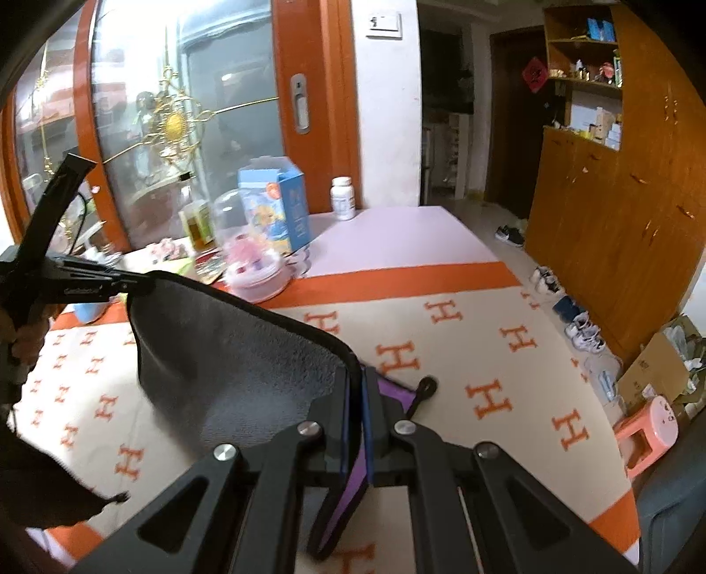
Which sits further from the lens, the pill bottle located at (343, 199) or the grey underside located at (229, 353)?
the pill bottle
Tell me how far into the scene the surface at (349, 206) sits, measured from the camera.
62.3 centimetres
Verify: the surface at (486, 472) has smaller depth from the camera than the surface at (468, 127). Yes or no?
yes
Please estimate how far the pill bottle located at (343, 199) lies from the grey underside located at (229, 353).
52.1 centimetres
